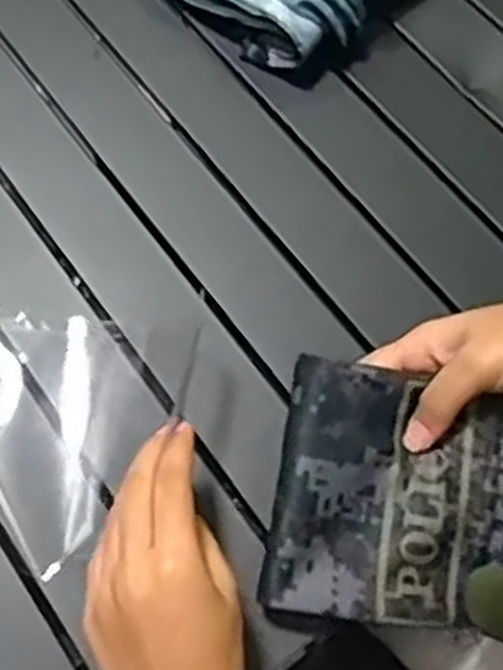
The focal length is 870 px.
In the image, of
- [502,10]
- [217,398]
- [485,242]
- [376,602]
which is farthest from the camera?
[502,10]

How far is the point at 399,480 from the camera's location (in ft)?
1.502

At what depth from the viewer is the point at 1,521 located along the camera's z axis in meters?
0.476

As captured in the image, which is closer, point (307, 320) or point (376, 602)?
point (376, 602)

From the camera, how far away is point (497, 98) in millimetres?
607

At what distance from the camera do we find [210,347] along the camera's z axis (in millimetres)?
517

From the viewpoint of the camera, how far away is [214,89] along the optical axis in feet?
1.928

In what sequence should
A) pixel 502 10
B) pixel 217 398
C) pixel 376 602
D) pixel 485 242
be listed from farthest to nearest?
pixel 502 10 → pixel 485 242 → pixel 217 398 → pixel 376 602

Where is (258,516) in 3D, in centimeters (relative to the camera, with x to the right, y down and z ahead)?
(0.2, 9.9, 49.0)

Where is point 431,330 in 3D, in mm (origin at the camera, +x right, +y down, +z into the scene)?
(92, -4, 467)

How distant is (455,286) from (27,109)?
0.998ft

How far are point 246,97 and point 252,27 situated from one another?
0.047 meters

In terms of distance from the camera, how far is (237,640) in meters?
0.392

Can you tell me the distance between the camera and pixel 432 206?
0.568 metres

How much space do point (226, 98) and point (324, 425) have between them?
0.829 feet

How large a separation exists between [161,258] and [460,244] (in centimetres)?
18.7

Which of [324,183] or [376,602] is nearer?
[376,602]

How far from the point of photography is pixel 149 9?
0.607 metres

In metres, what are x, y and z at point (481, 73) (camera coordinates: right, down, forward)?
(0.159, -0.183, 0.616)

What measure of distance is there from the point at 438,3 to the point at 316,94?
0.414ft

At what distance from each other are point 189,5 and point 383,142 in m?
0.169

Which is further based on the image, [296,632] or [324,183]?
[324,183]

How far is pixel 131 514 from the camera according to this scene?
1.311ft
